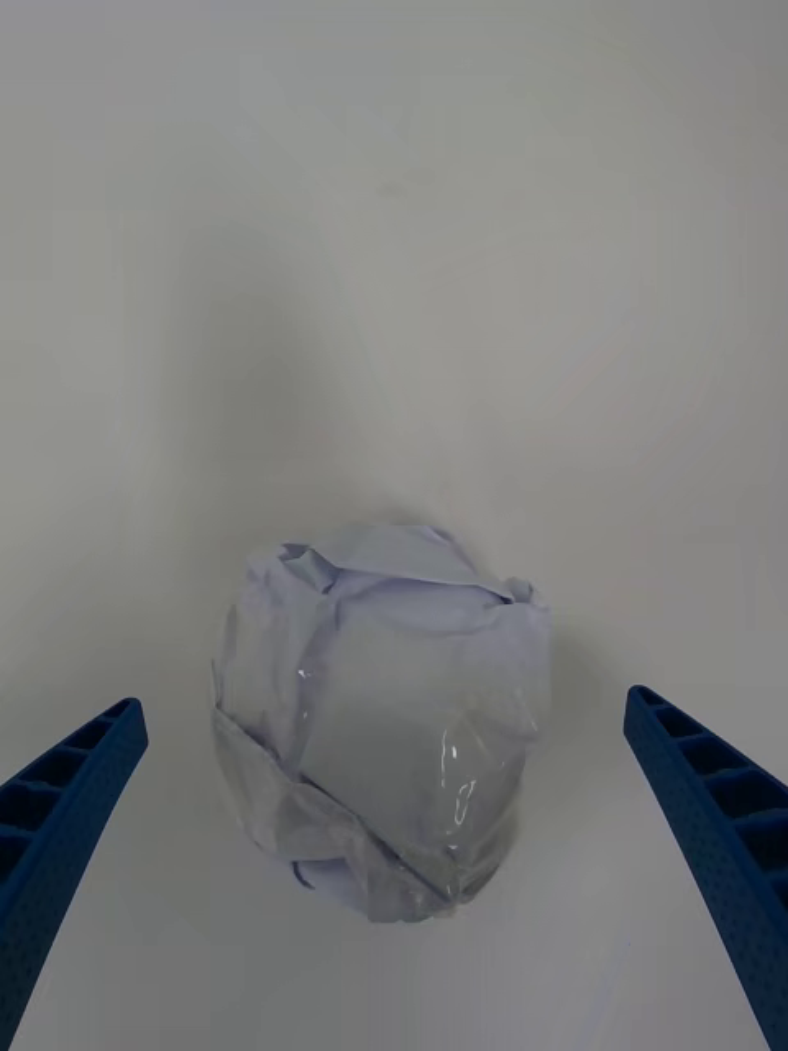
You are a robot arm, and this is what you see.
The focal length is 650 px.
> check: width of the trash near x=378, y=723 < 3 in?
Yes.
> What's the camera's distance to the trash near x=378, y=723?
Around 0.114 m.
